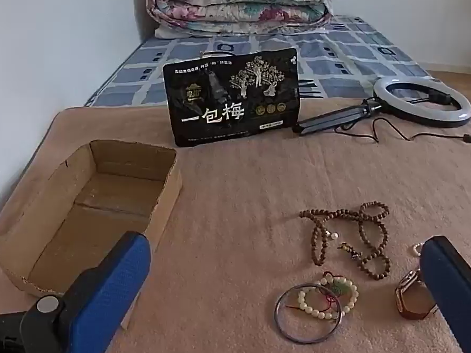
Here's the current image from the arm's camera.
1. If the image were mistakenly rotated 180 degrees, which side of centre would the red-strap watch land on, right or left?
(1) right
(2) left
2
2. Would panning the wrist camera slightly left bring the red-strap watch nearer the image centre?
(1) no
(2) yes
1
